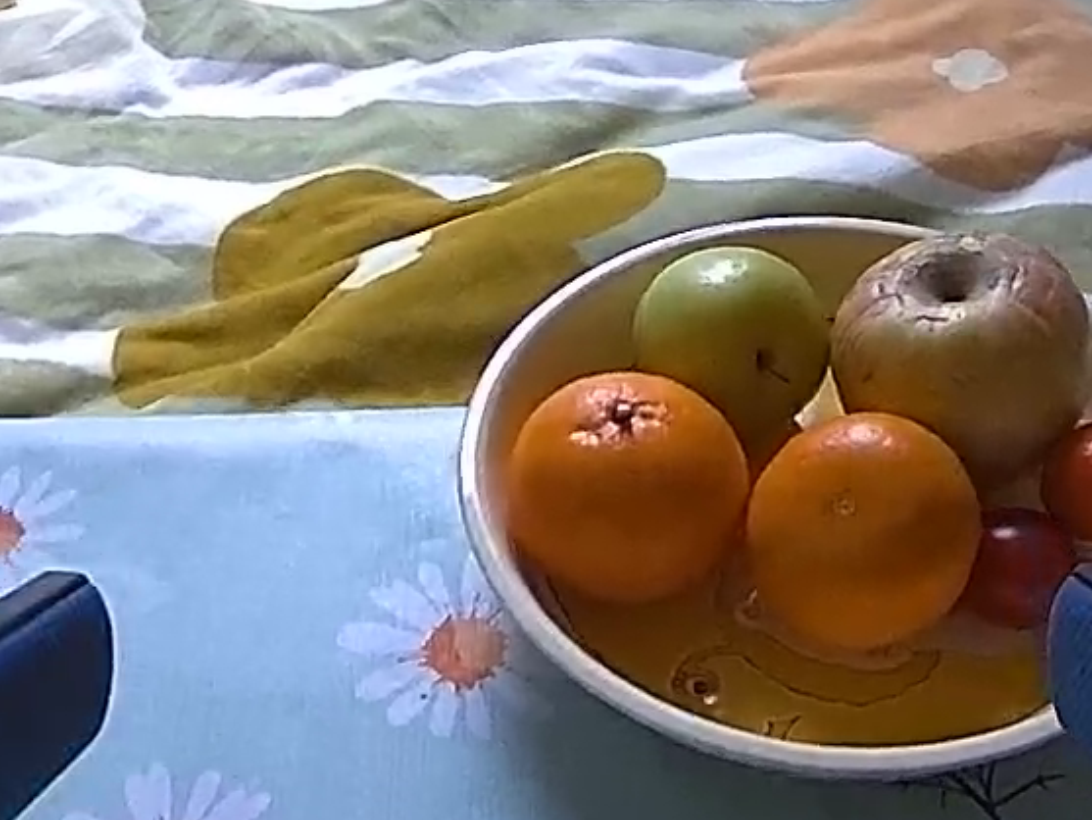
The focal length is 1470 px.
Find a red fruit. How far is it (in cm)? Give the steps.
Position in the image: (1018, 569)
Edge pixels: (1005, 627), (1039, 512)
Apparent span = sqrt((1039 - 1005)**2 + (627 - 512)**2) = 120 px
Actual span ~ 3.1 cm
Depth = focal length * actual span / apparent span = 1470 * 3.1 / 120 = 38.0 cm
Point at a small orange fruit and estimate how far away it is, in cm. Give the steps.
Position in the image: (867, 516)
Edge pixels: (863, 414), (863, 650)
Apparent span = 650 - 414 = 236 px
Actual span ~ 5.8 cm
Depth = focal length * actual span / apparent span = 1470 * 5.8 / 236 = 36.1 cm
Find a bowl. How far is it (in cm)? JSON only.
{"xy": [724, 667], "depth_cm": 35.7}
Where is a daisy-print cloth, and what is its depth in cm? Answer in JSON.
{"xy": [332, 773], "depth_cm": 34.1}
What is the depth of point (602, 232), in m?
0.783
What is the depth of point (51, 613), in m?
0.133
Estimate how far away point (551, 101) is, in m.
0.932
